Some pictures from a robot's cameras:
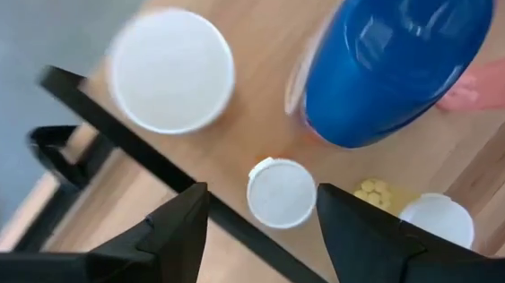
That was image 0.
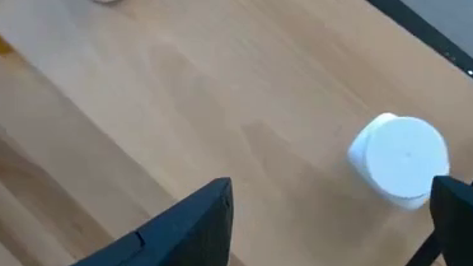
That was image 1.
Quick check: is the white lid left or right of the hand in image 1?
right
